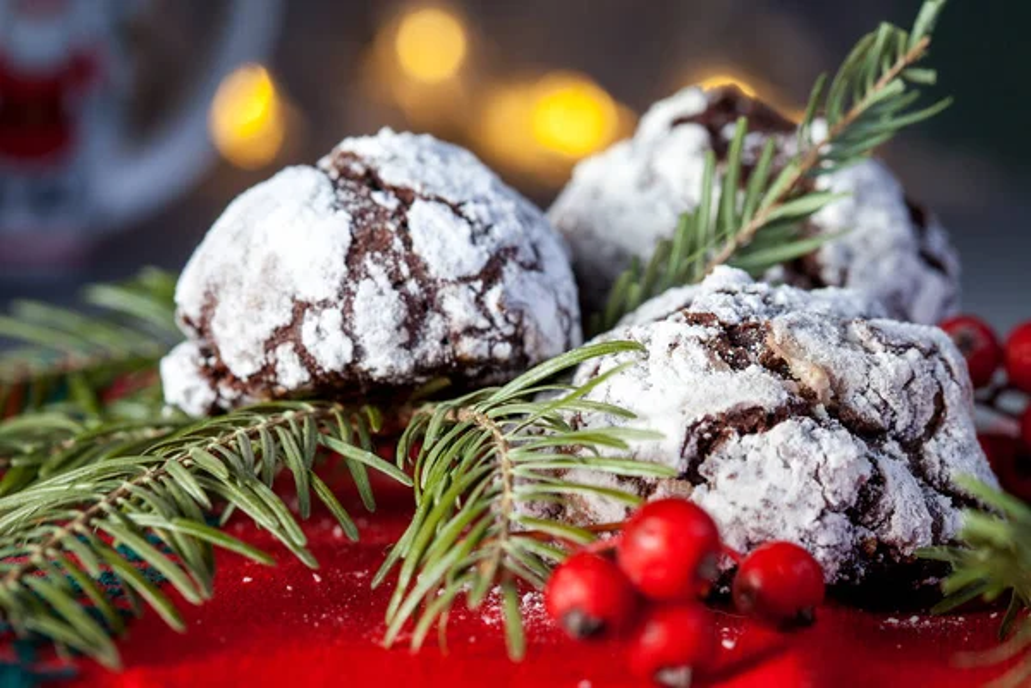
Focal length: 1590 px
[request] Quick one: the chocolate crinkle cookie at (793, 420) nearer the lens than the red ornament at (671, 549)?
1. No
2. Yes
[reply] 1. No
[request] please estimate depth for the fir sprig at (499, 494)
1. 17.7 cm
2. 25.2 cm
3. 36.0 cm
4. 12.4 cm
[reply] 1. 17.7 cm
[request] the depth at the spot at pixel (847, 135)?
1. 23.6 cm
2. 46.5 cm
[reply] 1. 23.6 cm
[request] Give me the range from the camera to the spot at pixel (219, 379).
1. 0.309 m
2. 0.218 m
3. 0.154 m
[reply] 2. 0.218 m
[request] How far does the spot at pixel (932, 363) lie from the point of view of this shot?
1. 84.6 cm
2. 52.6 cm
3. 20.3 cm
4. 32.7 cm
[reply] 3. 20.3 cm
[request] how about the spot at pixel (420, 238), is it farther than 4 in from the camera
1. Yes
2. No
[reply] 1. Yes
